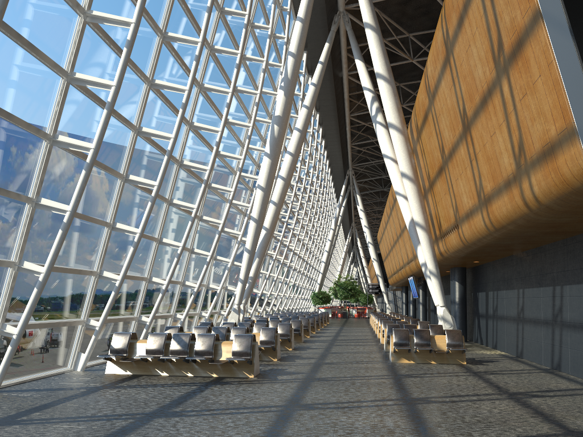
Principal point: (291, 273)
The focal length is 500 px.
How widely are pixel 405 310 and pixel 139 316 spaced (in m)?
33.6

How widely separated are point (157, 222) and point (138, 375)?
4.78m

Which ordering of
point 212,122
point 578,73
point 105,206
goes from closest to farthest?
point 578,73 → point 105,206 → point 212,122

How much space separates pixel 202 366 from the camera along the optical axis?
1057 cm

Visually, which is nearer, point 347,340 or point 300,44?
point 300,44

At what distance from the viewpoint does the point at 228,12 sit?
14.0 m

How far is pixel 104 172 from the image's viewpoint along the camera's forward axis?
34.6ft

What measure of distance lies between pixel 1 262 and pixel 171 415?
392 cm

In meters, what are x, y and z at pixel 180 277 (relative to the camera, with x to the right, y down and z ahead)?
(-3.64, 0.15, 16.48)

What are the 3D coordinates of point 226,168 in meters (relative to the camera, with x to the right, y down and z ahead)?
(-2.36, -3.80, 18.19)

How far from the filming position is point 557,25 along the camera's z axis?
6436 mm

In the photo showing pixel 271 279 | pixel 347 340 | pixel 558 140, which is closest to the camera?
pixel 558 140

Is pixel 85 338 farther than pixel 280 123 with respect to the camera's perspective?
No

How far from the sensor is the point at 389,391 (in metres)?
8.88

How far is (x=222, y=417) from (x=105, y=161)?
6.37m

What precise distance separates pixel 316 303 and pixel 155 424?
42.5 meters

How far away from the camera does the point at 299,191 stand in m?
34.6

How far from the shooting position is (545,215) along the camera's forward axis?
8560 mm

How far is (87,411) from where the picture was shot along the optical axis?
710 centimetres

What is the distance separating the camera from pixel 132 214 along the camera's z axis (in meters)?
12.2

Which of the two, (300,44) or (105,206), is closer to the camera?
(105,206)

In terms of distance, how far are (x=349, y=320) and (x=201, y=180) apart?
2939cm

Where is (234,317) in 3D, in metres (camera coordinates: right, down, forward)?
(-2.11, 1.66, 18.54)
